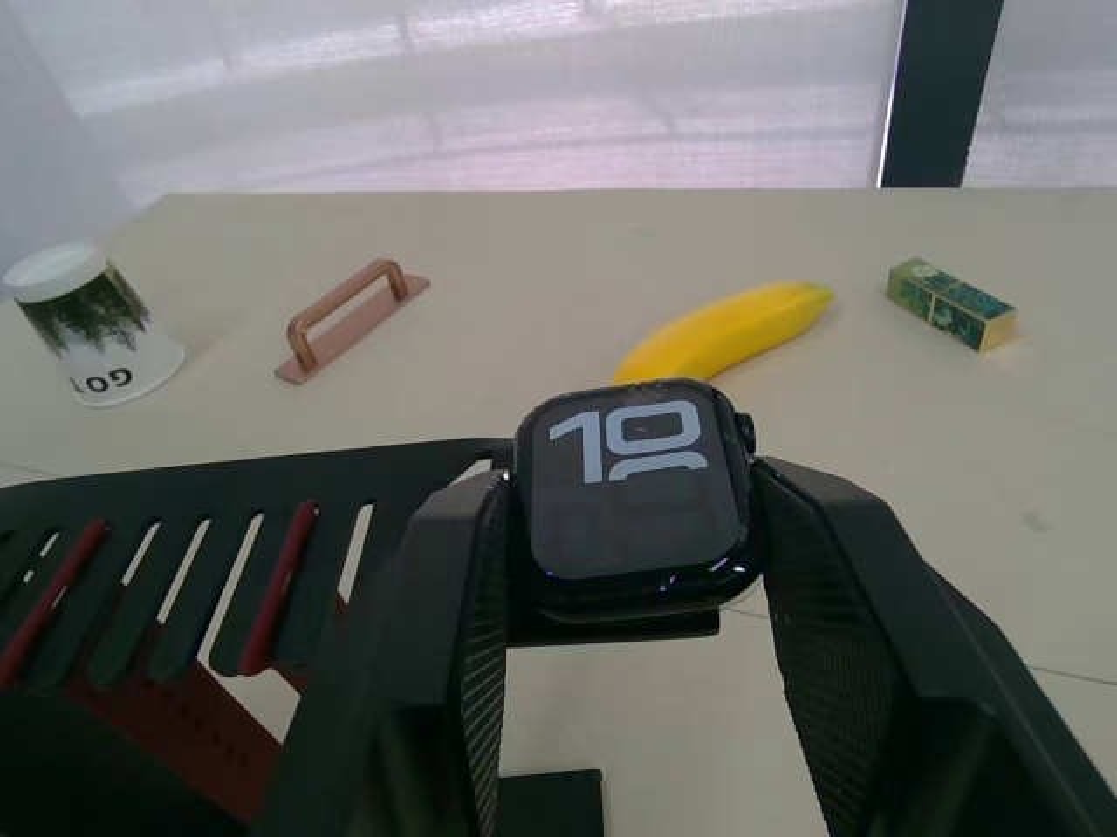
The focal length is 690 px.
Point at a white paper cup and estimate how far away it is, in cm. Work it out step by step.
Pixel: (79, 321)
Edges: (48, 248), (145, 393)
Size in pixels = sqrt((145 - 48)**2 + (393 - 248)**2) = 174 px
True size ~ 11.1 cm
Depth = focal length * true size / size in pixels = 690 * 11.1 / 174 = 44.0 cm
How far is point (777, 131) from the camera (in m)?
0.657
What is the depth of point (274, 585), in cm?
11.3
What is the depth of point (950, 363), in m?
0.391
